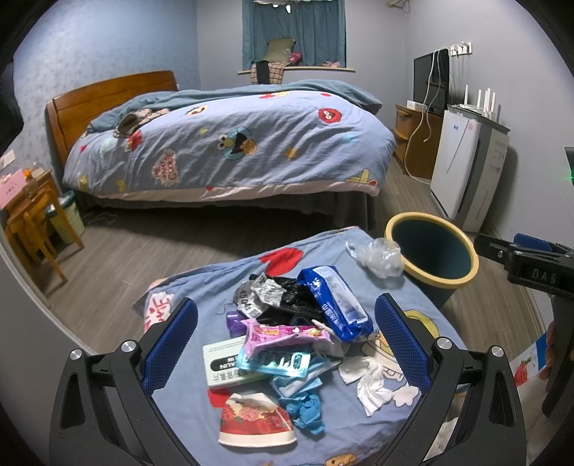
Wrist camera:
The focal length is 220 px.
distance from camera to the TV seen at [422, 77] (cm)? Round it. approximately 121 cm
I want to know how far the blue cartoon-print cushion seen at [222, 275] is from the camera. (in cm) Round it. approximately 42 cm
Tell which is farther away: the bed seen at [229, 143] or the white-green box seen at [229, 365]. the bed
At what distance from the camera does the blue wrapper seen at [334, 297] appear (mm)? approximately 318 mm
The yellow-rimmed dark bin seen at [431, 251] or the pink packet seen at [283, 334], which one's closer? the pink packet
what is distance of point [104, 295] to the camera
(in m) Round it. approximately 0.64 m
